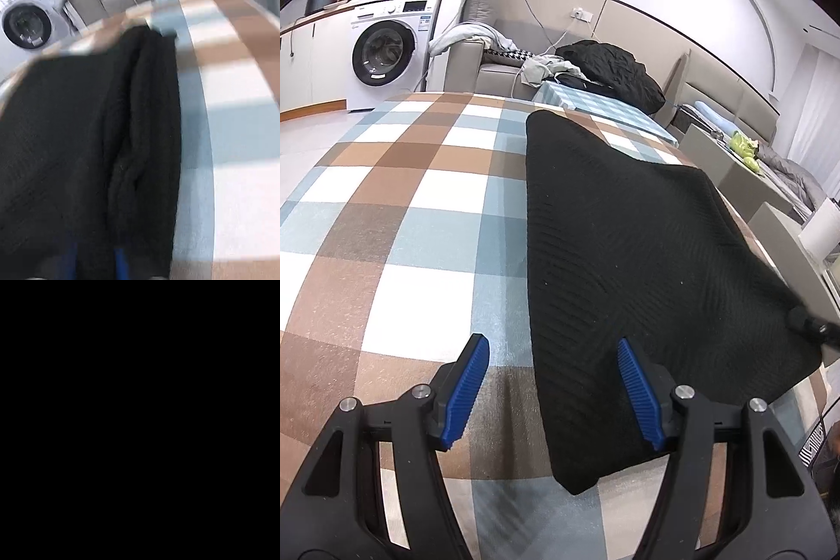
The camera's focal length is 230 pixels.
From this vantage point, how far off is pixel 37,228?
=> Roughly 6.7 in.
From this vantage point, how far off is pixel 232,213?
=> Roughly 5.4 in.
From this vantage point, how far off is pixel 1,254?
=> Roughly 6.2 in.
